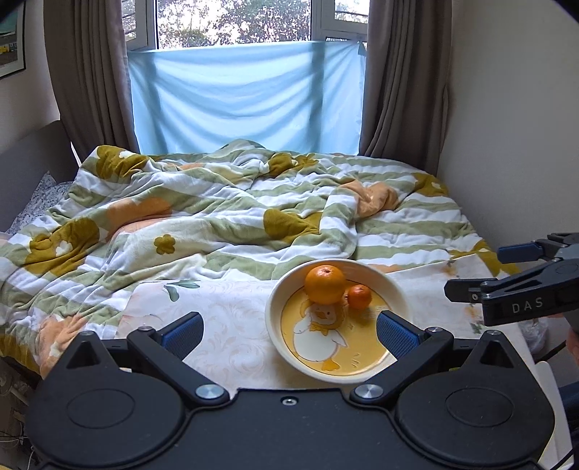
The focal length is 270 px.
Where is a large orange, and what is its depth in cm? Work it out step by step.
Location: (324, 284)
Endpoints: (304, 284), (345, 284)
Span in pixels = 345 - 304 = 41 px
Real span ~ 5.5 cm
Depth = focal length * real span / span in pixels = 270 * 5.5 / 41 = 36.2 cm
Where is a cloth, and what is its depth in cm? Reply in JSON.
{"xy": [405, 93], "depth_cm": 108.8}
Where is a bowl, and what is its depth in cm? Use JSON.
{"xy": [310, 337], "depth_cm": 33.5}
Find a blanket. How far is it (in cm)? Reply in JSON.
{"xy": [244, 211], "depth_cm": 80.2}
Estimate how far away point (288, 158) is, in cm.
113.6
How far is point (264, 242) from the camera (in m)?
0.761
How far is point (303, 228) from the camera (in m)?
0.758
